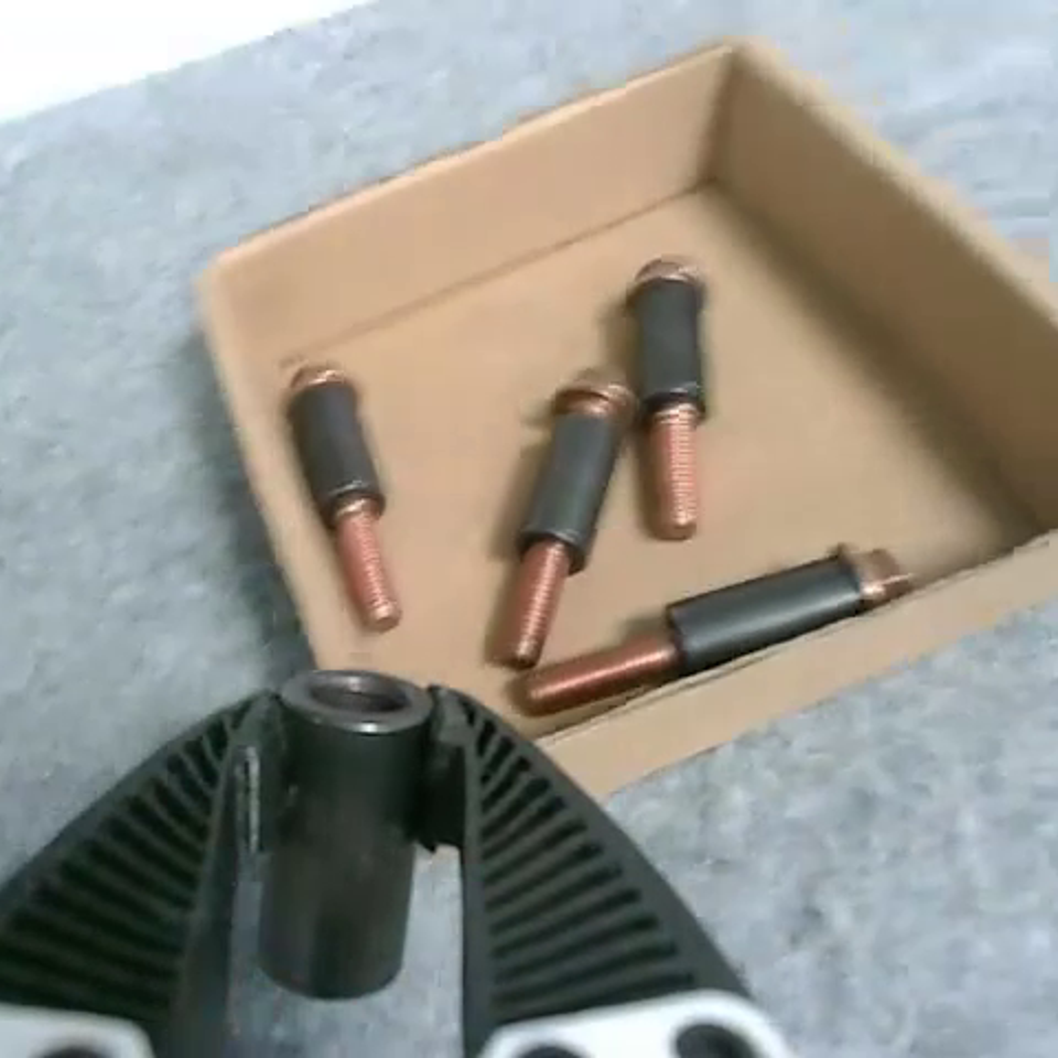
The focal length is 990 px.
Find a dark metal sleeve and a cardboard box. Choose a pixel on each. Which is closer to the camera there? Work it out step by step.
Dark metal sleeve: at (728, 622), depth ≈ 19.0 cm
Cardboard box: at (895, 362), depth ≈ 23.5 cm
Compare the depths: 19.0 < 23.5
Answer: dark metal sleeve
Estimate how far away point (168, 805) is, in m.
0.102
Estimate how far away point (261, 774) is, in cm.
11.0
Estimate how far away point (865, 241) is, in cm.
23.3
